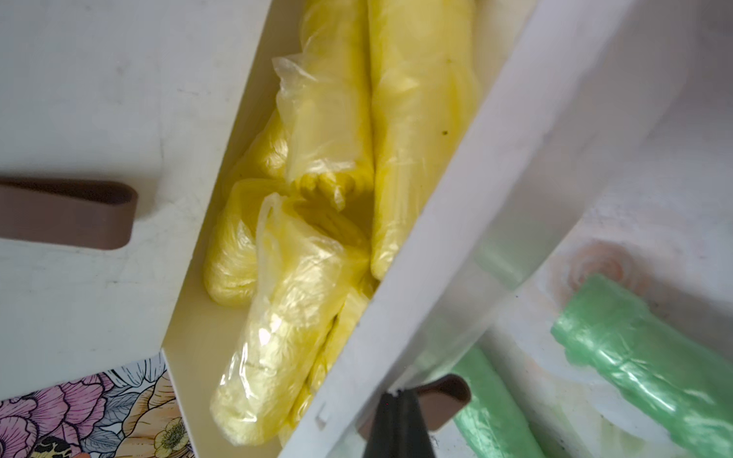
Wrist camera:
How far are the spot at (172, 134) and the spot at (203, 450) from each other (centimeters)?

16.1 cm.

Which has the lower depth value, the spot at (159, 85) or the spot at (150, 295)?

The spot at (159, 85).

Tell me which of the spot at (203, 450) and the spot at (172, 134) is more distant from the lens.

The spot at (203, 450).

